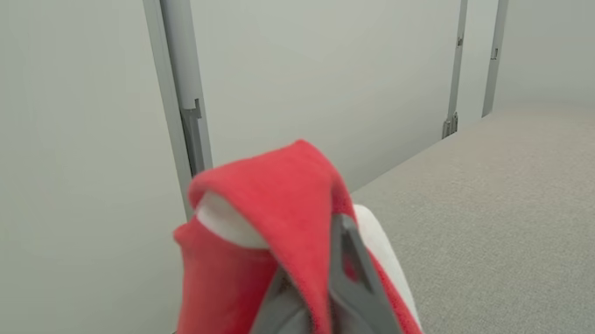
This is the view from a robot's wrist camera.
1. Depth reading at point [458, 246] in centimeters?
approximately 52.9cm
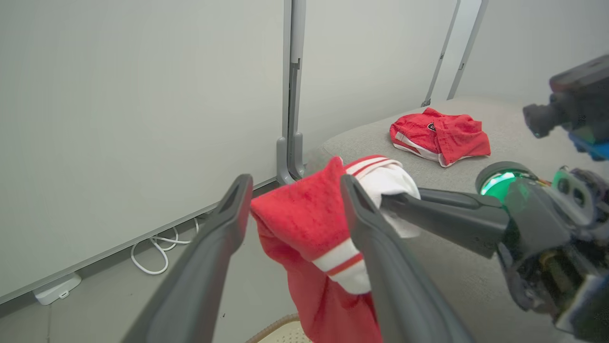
2. Depth reading at point [487, 324] in centimeters?
approximately 33.5cm
